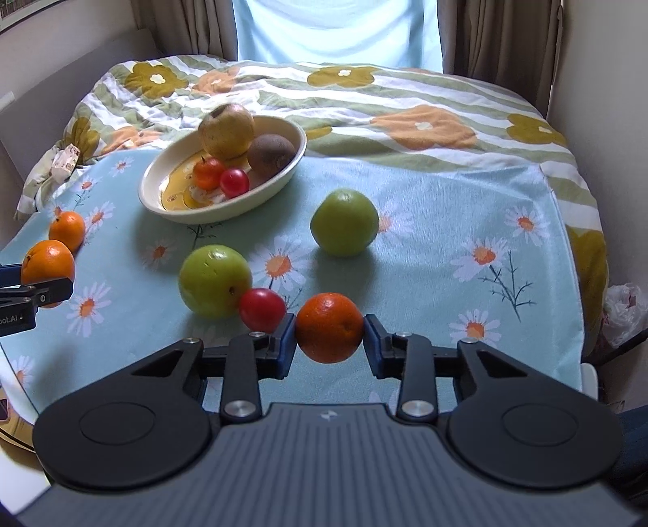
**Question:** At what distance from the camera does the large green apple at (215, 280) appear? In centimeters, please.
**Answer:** 18.9cm, roughly.

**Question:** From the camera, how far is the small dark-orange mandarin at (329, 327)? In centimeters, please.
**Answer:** Depth: 12.5cm.

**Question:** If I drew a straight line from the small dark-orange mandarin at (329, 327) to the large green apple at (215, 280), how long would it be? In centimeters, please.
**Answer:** Straight line: 9.9cm.

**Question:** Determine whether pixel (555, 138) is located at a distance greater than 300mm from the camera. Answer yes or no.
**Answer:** Yes

